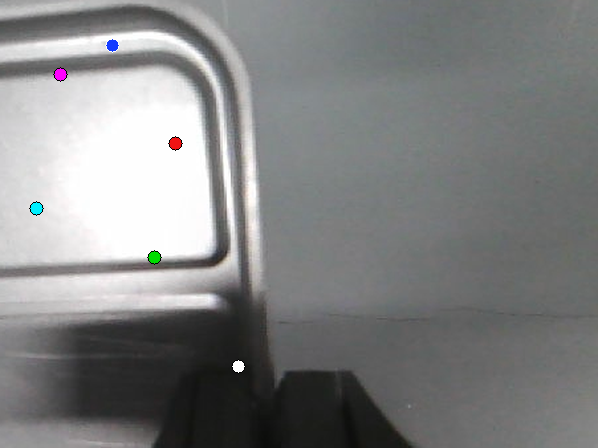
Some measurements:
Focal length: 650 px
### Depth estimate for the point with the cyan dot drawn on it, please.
about 125 mm

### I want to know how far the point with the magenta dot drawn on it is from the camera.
about 118 mm

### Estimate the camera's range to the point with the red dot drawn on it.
about 121 mm

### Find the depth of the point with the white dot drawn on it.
about 121 mm

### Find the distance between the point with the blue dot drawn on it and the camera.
about 114 mm

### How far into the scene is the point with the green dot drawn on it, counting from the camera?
about 125 mm

